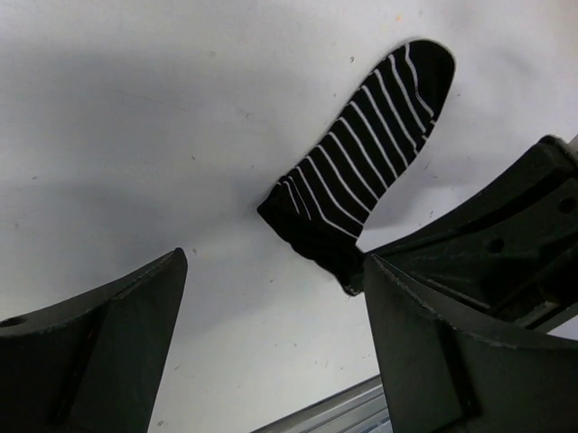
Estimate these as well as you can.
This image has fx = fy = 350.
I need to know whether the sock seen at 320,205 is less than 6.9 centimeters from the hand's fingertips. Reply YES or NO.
NO
